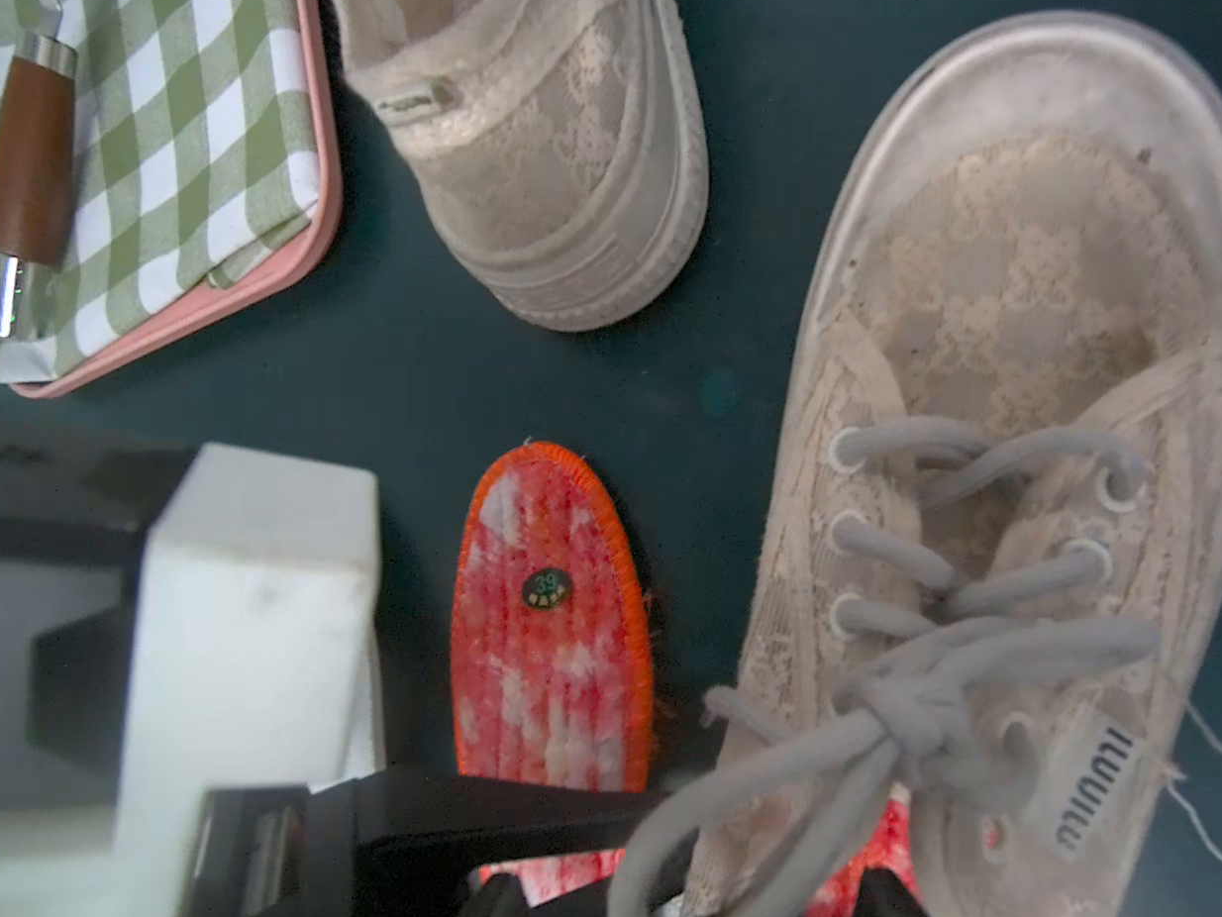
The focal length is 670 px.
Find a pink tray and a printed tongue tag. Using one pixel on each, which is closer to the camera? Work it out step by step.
Pink tray: at (205, 302), depth ≈ 27.1 cm
Printed tongue tag: at (1089, 776), depth ≈ 12.1 cm
Compare the depths: 12.1 < 27.1
Closer to the camera: printed tongue tag
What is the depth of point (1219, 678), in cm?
15.7
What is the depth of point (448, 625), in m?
0.240
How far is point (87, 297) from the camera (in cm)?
30.2
